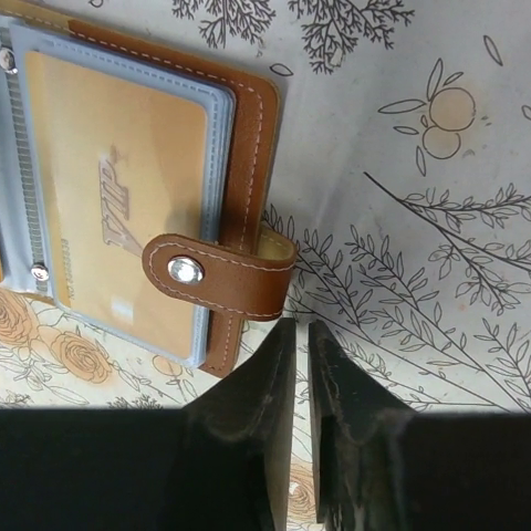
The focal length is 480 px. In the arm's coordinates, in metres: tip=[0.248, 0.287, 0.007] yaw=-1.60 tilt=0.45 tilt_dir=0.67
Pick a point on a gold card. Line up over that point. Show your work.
Gold card: pixel (118, 133)
Spot straight below the gripper: (305, 323)
Gap right in the picture ≈ -0.048 m
Gap up in the picture ≈ 0.060 m
Picture right, in the arm's axes = (cos(yaw), sin(yaw)) = (cos(-1.60), sin(-1.60)) = (-0.029, -1.000)
Picture up, in the arm's axes = (-sin(yaw), cos(yaw)) = (1.000, -0.029)
Move = gap right × picture right + gap up × picture up = -0.048 × (-0.029, -1.000) + 0.060 × (1.000, -0.029) = (0.061, 0.046) m
Target = tip + move = (0.248, 0.287) + (0.061, 0.046) = (0.309, 0.333) m
Length of the move = √(0.061² + 0.046²) = 0.076 m
Lined up before the move (within 0.02 m)? 0.076 ≥ 0.02, so no
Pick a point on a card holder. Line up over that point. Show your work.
Card holder: pixel (216, 262)
Spot straight below the gripper: (305, 323)
Gap right in the picture ≈ -0.017 m
Gap up in the picture ≈ 0.031 m
Picture right, in the arm's axes = (cos(yaw), sin(yaw)) = (cos(-1.60), sin(-1.60)) = (-0.029, -1.000)
Picture up, in the arm's axes = (-sin(yaw), cos(yaw)) = (1.000, -0.029)
Move = gap right × picture right + gap up × picture up = -0.017 × (-0.029, -1.000) + 0.031 × (1.000, -0.029) = (0.031, 0.016) m
Target = tip + move = (0.248, 0.287) + (0.031, 0.016) = (0.279, 0.303) m
Length of the move = √(0.031² + 0.016²) = 0.035 m
Lined up before the move (within 0.02 m)? 0.035 ≥ 0.02, so no
